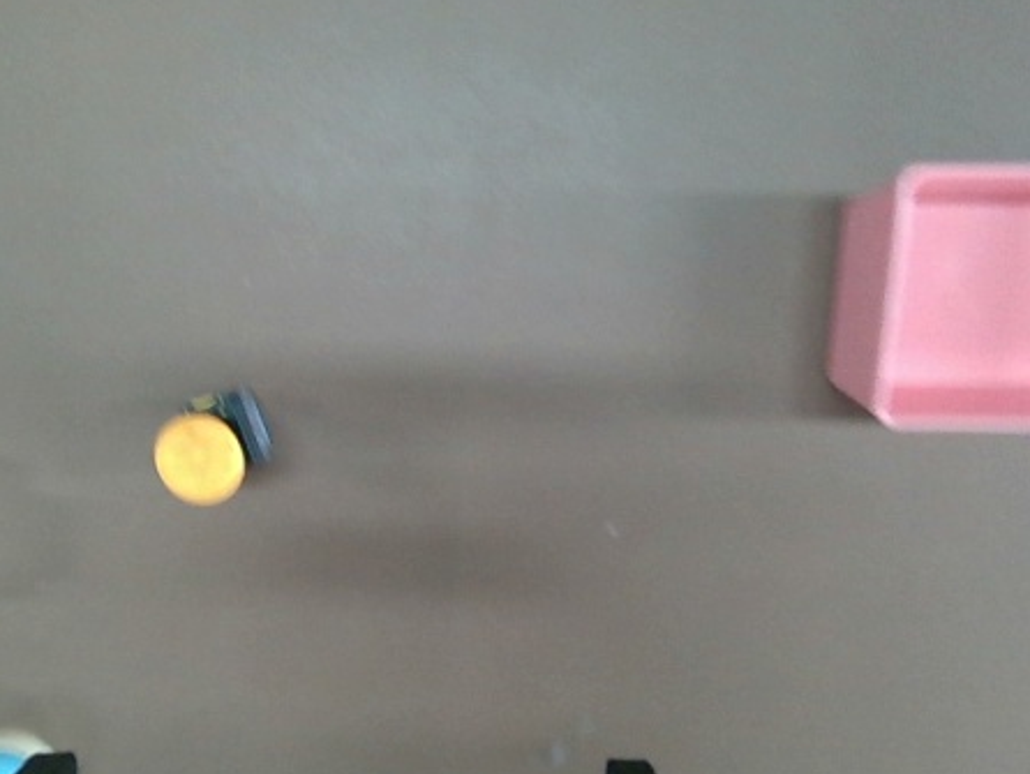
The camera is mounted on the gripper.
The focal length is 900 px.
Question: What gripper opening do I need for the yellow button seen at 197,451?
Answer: 38 mm

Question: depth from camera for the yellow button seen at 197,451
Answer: 389 mm

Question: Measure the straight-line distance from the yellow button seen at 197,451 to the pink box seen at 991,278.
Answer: 394 mm

